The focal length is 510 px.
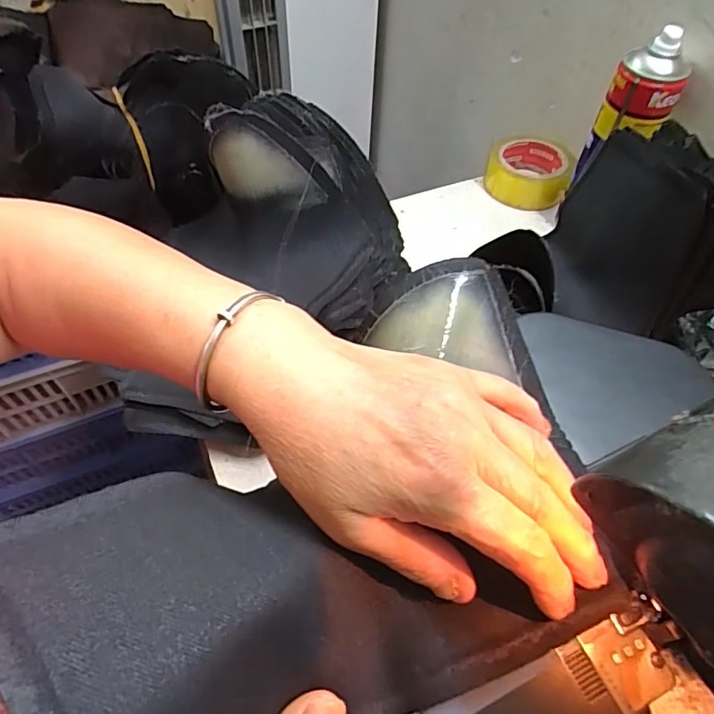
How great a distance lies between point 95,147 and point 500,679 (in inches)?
19.96

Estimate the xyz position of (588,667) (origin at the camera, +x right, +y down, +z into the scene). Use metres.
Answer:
(0.092, 0.123, 0.202)

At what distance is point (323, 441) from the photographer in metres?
0.192

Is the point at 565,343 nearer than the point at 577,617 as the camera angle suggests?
No

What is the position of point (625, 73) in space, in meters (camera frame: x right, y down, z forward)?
(0.256, -0.271, 0.488)

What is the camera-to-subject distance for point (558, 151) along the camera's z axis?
0.666 metres

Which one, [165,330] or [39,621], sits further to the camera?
[165,330]

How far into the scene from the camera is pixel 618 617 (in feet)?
0.695

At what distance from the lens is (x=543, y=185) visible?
63.4 cm

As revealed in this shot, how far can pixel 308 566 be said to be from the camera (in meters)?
0.195

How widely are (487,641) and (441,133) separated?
858mm

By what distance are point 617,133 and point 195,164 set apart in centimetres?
41.5

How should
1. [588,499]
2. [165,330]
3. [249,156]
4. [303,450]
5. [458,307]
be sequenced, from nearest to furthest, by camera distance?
[588,499], [303,450], [165,330], [458,307], [249,156]

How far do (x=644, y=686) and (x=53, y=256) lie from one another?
0.322m

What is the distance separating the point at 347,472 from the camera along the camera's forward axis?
18.9cm

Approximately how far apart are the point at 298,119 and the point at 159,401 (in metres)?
0.265

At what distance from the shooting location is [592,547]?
0.681ft

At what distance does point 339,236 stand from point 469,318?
24.5cm

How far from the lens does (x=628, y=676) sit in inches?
7.89

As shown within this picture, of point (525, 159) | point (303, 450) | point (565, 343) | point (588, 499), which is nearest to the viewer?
point (588, 499)

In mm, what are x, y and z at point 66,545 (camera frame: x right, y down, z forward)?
(-99, 64, 175)

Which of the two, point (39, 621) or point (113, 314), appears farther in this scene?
point (113, 314)

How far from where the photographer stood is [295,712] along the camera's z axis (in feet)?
0.602
